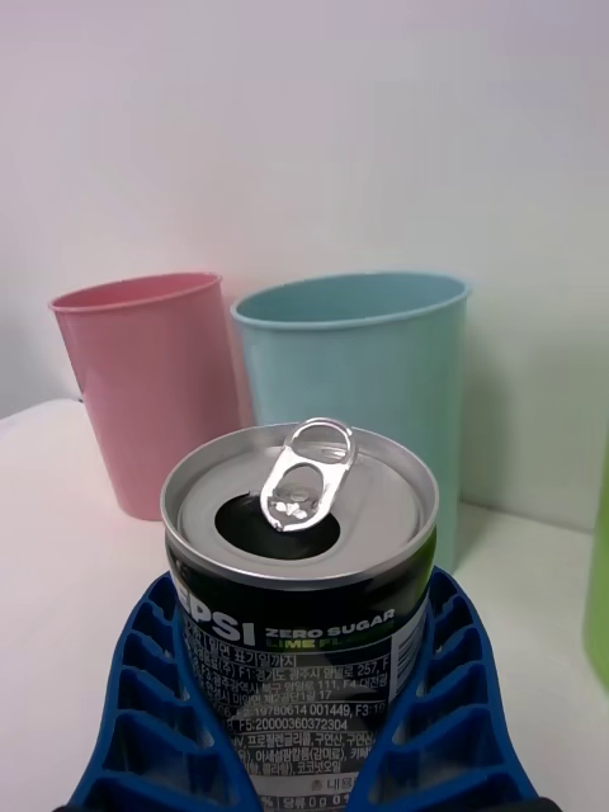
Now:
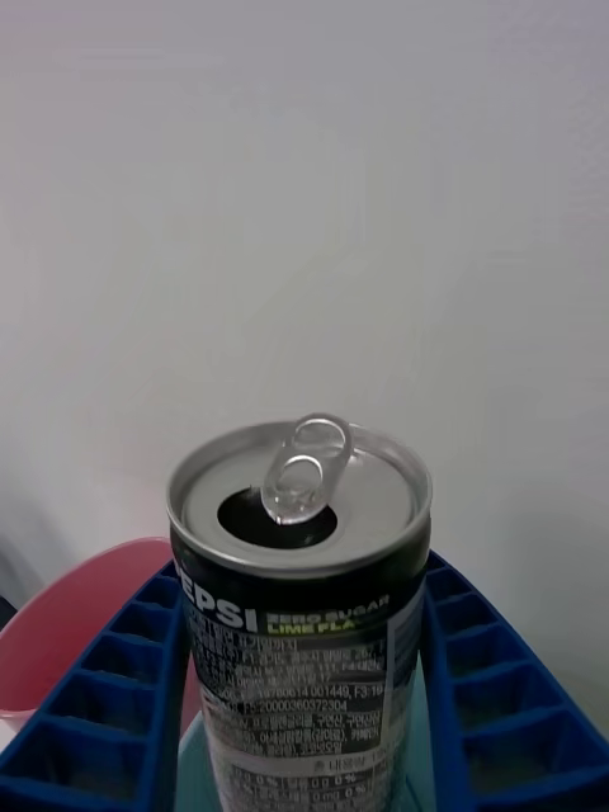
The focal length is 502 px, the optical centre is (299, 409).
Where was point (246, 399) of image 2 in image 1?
[309, 119]
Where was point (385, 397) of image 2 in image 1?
[412, 103]
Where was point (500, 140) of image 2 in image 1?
out of view
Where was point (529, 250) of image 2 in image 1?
out of view
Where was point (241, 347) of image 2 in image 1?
[318, 73]
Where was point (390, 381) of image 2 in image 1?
[419, 90]
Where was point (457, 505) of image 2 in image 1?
[441, 182]
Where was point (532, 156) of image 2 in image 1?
out of view
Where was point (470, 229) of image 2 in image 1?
out of view
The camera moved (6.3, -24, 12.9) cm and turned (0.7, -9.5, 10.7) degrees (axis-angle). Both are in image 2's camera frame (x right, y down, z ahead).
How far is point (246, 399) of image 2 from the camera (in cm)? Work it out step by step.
Match in image 1: (309, 119)
Lens distortion: small
Without the rotation = (309, 119) rotated by (-0.7, 9.5, -10.7) degrees = (338, 120)
Parallax in y = 120 - 399 = -279 px
Pixels from centre = 120 - 409 = -289 px
Depth = (focal length · move down - pixels from centre · move ahead) / parallax = (502 · (-24) - (-289) · 12.9) / (-279) = (-12048 - (-3728.1)) / (-279) = -8319.9 / (-279) = 29.8 cm
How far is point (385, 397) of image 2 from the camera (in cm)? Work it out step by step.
Match in image 1: (412, 103)
Lens distortion: small
Without the rotation = (412, 103) rotated by (-0.7, 9.5, -10.7) degrees = (440, 74)
Parallax in y = 74 - 397 = -323 px
Pixels from centre = 74 - 409 = -335 px
Depth = (focal length · move down - pixels from centre · move ahead) / parallax = (502 · (-24) - (-335) · 12.9) / (-323) = (-12048 - (-4321.5)) / (-323) = -7726.5 / (-323) = 23.9 cm
